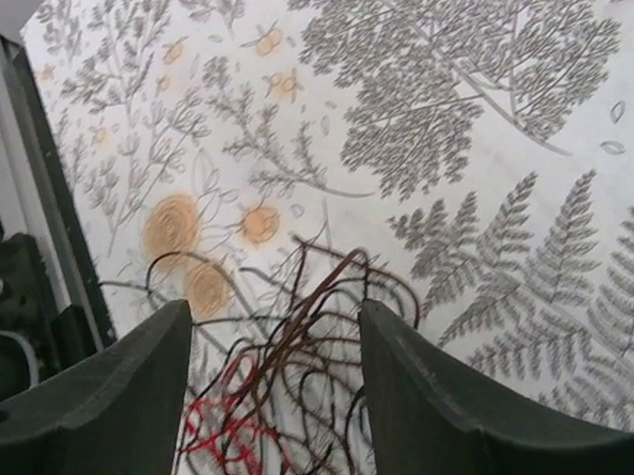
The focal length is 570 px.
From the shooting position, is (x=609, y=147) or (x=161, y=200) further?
(x=161, y=200)

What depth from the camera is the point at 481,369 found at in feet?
0.63

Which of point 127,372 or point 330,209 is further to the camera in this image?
point 330,209

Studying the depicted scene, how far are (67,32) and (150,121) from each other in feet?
0.44

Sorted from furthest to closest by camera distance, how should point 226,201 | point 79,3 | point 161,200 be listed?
point 79,3 → point 161,200 → point 226,201

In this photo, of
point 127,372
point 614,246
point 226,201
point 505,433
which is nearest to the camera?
point 505,433

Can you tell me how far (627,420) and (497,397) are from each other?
0.11m

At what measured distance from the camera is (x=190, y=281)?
10.62 inches

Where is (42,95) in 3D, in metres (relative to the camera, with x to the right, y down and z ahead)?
(-0.191, -0.099, 0.386)

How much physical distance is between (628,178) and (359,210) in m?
0.09

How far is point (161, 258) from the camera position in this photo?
0.28 meters

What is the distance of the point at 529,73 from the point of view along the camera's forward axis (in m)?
0.21

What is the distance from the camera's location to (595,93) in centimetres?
19.5

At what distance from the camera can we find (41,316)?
317mm

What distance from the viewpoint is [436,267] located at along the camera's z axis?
0.21m

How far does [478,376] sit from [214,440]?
6.76 inches

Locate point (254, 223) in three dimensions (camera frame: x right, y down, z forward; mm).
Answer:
(-29, -6, 258)

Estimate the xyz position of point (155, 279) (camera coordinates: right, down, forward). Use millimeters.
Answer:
(-81, 21, 283)

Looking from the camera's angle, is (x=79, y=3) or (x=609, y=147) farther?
(x=79, y=3)

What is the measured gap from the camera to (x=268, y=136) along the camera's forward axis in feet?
0.87

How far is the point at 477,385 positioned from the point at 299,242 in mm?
156

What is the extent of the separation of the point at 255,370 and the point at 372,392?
4.59 inches

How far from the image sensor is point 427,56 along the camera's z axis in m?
0.23
